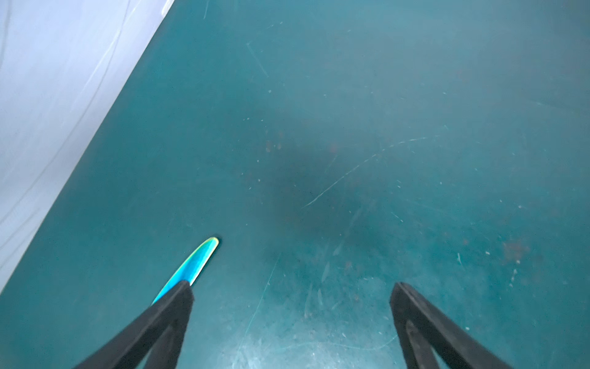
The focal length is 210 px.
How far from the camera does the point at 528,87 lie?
0.190 m

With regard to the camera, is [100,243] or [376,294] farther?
[100,243]

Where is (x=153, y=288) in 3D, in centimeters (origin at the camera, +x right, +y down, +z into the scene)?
(-12.1, 8.8, 17.9)

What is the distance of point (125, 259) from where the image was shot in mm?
188

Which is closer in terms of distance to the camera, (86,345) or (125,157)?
(86,345)

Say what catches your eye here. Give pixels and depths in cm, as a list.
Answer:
- side wall [48,95]: 22.3 cm

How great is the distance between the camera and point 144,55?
25.3 centimetres

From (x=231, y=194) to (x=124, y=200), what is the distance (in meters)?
0.110

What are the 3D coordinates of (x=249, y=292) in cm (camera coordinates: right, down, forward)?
(-3.6, 8.6, 17.0)

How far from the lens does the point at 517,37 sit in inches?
8.07

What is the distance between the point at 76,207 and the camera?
0.208 meters

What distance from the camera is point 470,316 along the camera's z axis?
14.9 cm

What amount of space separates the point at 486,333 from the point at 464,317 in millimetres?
16

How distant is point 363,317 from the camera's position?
0.156 meters

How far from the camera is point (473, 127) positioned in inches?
7.31

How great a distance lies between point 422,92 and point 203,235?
242mm

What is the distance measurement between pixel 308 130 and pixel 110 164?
20.9cm
